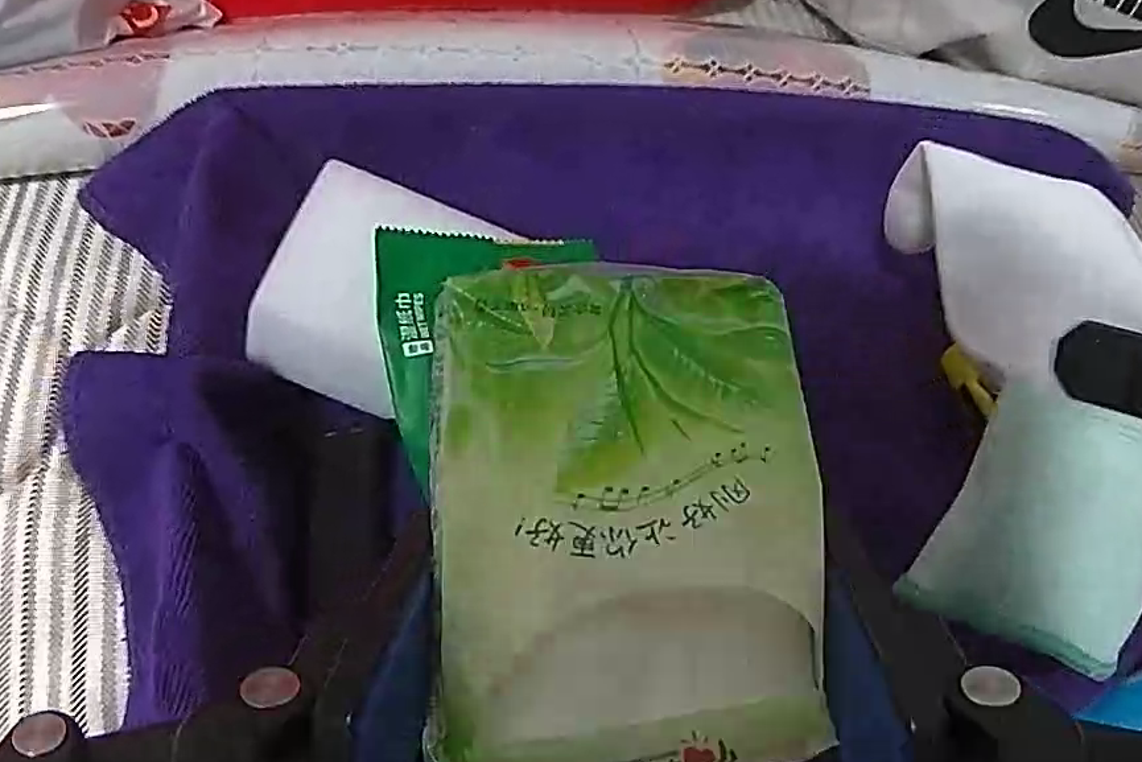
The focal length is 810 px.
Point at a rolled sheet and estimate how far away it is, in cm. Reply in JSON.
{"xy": [441, 66], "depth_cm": 23.7}
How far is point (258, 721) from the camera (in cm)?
7.0
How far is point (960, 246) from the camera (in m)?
0.184
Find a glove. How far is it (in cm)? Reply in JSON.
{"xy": [1034, 333], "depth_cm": 17.8}
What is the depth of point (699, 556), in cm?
10.4
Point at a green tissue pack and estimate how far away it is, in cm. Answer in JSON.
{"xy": [627, 543], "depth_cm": 10.3}
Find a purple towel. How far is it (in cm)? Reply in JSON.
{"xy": [639, 200], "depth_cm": 26.0}
